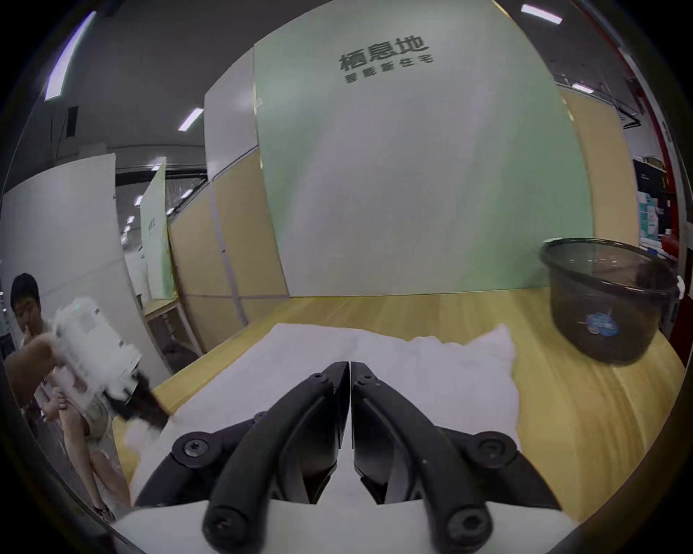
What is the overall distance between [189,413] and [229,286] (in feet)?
2.850

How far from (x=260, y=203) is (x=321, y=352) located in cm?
65.3

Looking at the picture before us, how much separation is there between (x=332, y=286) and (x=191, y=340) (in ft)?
5.871

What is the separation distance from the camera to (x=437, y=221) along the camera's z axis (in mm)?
521

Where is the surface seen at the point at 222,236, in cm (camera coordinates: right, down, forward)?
(-64.8, -21.4, 93.5)

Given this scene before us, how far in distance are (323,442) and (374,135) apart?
67.0 centimetres

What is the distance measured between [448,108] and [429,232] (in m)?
0.377

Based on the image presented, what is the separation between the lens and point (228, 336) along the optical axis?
1.228 metres

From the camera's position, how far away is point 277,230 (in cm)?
76.1

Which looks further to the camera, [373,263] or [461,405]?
[373,263]

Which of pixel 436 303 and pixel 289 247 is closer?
pixel 436 303

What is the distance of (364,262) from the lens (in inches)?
25.61

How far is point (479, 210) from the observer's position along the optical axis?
1.512 ft

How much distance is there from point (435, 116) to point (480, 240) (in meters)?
0.376

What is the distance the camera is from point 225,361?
1.434ft

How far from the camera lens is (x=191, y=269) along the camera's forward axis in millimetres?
1232

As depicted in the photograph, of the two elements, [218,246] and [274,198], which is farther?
[218,246]

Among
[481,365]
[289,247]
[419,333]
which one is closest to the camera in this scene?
[481,365]

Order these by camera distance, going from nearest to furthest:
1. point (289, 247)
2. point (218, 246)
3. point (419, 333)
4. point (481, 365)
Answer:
point (481, 365), point (419, 333), point (289, 247), point (218, 246)

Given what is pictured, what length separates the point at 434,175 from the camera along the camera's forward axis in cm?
48.5

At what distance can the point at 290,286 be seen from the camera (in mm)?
815

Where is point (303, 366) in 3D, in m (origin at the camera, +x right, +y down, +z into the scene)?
(-0.083, 0.173, 0.370)

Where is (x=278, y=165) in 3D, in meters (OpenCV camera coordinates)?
(-0.258, -0.423, 0.673)
